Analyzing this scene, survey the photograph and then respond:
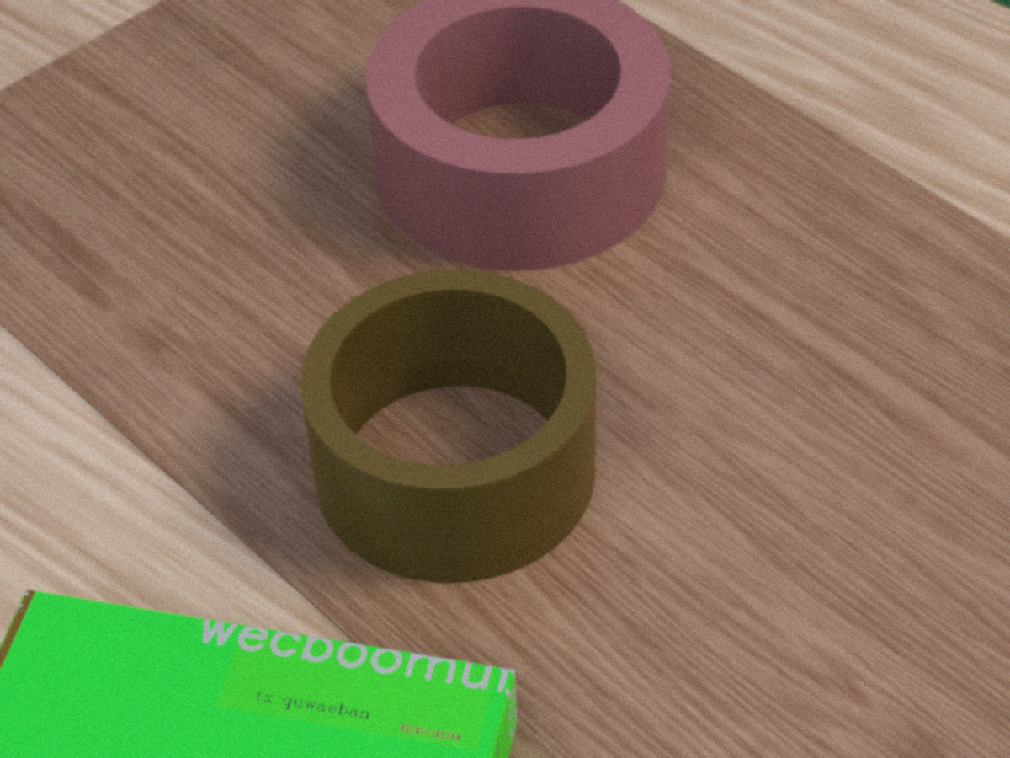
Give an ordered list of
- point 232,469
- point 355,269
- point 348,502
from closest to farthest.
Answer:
point 348,502, point 232,469, point 355,269

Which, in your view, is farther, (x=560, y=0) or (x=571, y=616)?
(x=560, y=0)

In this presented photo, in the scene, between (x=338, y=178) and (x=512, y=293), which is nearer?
(x=512, y=293)

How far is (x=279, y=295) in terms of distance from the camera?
76.6 centimetres

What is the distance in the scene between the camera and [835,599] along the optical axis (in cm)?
66.8

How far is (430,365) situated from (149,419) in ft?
0.326

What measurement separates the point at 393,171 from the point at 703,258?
4.65 inches

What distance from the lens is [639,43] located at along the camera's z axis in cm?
78.2

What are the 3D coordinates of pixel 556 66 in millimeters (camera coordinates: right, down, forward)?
(20, -121, 817)

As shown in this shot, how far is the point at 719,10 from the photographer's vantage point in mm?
873

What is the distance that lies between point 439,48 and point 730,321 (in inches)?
6.10

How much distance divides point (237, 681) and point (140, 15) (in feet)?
1.192

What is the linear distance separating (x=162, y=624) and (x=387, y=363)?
0.130 meters

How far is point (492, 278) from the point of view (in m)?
0.701

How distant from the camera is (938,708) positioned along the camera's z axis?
2.098 ft

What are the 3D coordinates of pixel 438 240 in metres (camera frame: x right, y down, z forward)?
(-0.024, -0.051, 0.772)

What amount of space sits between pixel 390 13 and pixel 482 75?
75 millimetres

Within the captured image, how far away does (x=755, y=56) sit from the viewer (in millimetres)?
852

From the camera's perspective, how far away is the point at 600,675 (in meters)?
0.651

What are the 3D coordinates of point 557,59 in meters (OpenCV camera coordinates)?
(0.020, -0.124, 0.814)

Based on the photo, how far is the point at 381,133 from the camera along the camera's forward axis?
2.501 feet

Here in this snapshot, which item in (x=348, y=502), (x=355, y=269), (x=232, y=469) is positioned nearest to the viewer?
(x=348, y=502)

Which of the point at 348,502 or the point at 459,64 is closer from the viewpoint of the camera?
the point at 348,502
